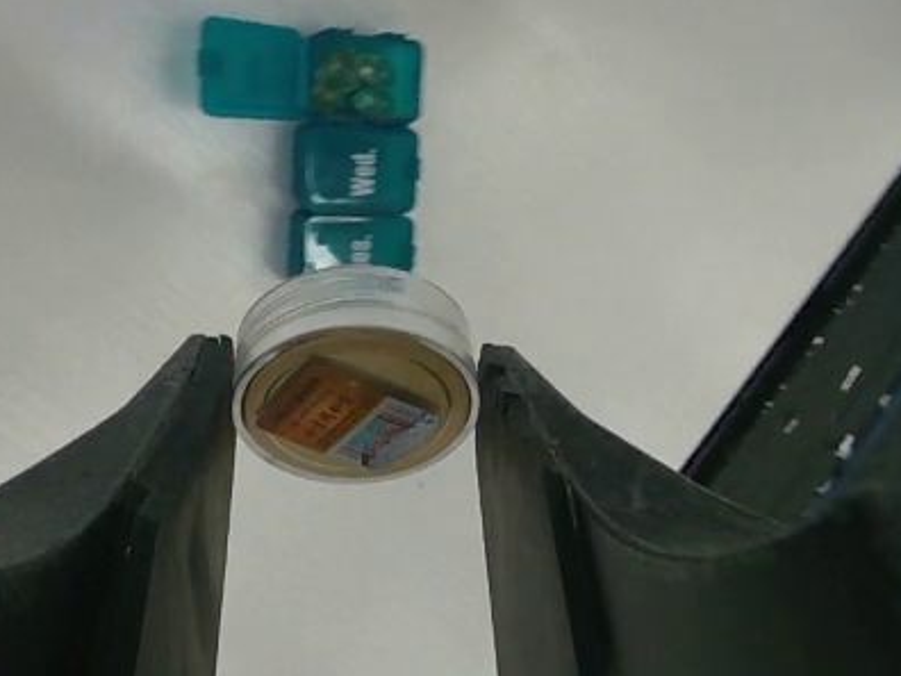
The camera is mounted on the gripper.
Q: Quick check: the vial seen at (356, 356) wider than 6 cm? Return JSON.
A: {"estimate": false}
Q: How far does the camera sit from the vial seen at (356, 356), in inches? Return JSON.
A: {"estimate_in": 5.3}
